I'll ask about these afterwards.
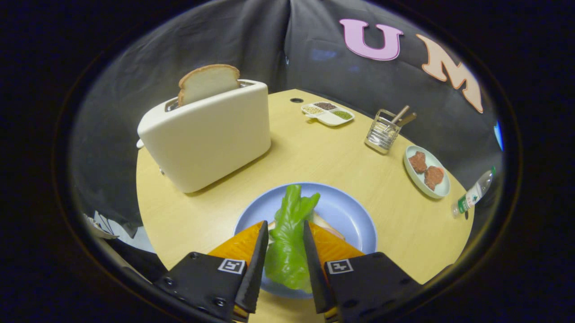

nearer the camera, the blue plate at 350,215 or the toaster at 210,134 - The toaster
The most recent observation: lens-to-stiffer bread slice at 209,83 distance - 14.1 cm
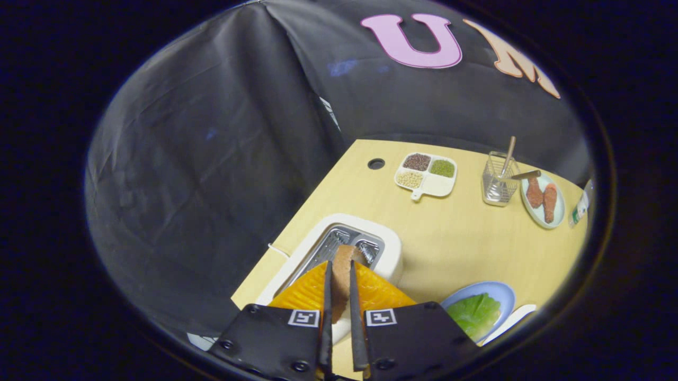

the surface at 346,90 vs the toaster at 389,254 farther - The surface at 346,90
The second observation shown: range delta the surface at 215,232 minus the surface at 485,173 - 16.7 cm
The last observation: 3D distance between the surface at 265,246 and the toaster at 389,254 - 65.3 cm
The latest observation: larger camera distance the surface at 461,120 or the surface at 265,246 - The surface at 265,246
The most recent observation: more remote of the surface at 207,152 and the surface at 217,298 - The surface at 217,298
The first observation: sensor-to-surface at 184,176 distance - 19.5 cm
